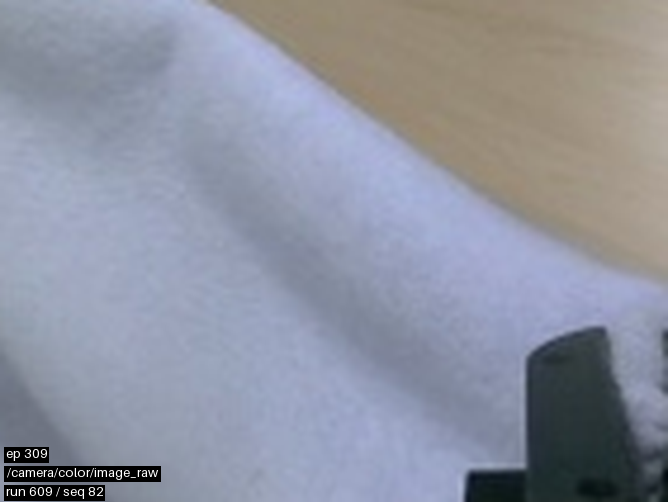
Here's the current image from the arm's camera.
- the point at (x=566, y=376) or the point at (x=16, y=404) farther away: the point at (x=16, y=404)
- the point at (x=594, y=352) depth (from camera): 10.2 centimetres
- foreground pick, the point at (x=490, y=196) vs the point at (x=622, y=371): the point at (x=622, y=371)
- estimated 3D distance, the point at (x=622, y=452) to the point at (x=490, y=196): 32.0 centimetres
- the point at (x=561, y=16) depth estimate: 48.5 centimetres
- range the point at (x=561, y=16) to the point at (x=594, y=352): 41.0 centimetres
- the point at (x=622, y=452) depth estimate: 8.0 centimetres
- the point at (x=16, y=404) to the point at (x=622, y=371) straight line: 30.2 centimetres
